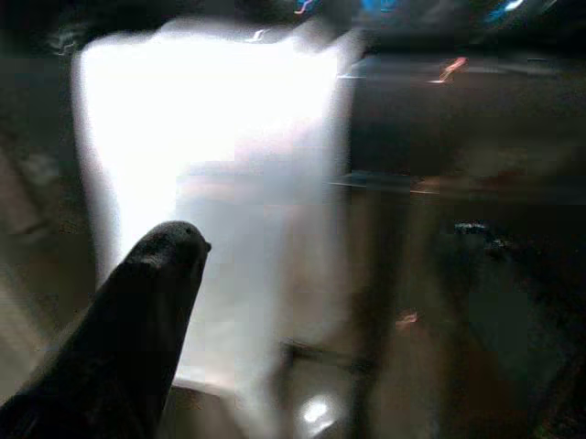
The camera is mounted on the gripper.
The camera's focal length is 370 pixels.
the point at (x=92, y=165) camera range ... 19.7 cm
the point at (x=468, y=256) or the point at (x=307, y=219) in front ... The point at (x=468, y=256)
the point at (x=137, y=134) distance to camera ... 17.0 cm
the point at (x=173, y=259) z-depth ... 8.1 cm
